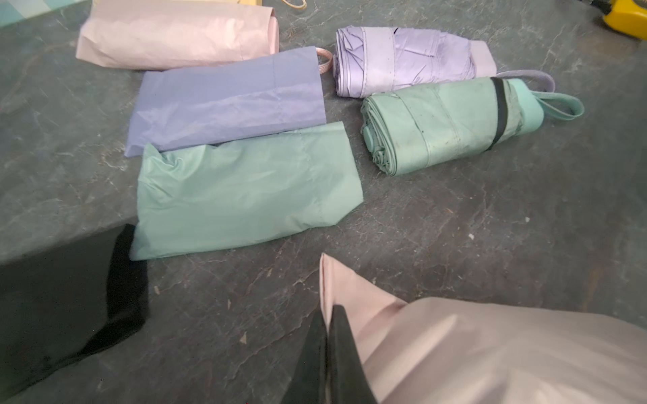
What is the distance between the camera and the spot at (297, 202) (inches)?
7.0 inches
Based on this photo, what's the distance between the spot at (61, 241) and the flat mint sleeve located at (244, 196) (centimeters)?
14.3 centimeters
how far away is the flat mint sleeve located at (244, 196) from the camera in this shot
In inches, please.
7.2 inches
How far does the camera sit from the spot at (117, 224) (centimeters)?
18.0 centimeters
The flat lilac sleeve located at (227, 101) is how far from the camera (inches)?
7.4 inches
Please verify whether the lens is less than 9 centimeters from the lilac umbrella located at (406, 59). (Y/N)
N
